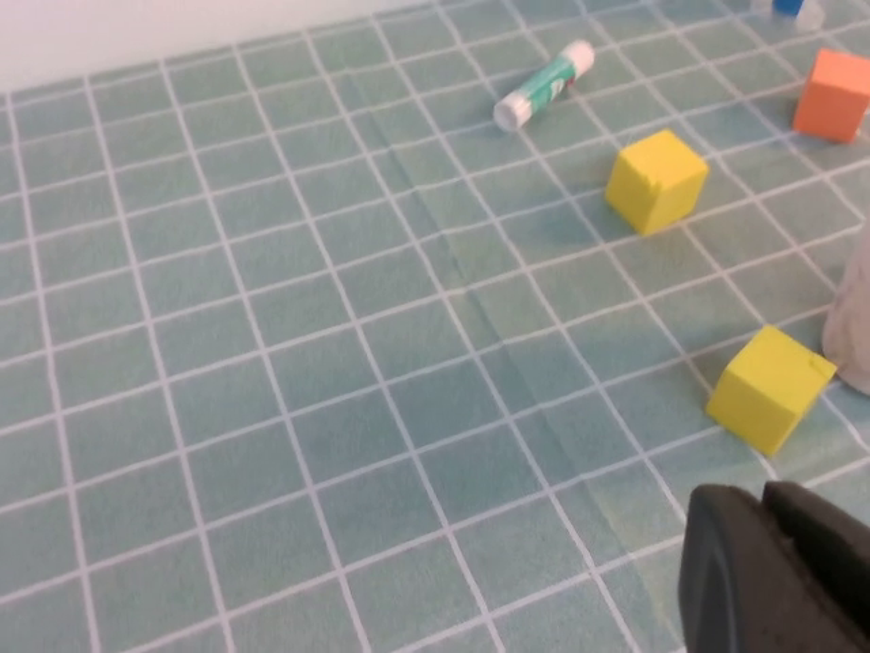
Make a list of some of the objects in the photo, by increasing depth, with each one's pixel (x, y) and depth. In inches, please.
1. yellow cube: [766, 391]; 14.0 in
2. yellow cube: [655, 181]; 17.3 in
3. orange cube: [833, 104]; 19.6 in
4. green and white tube: [510, 113]; 20.0 in

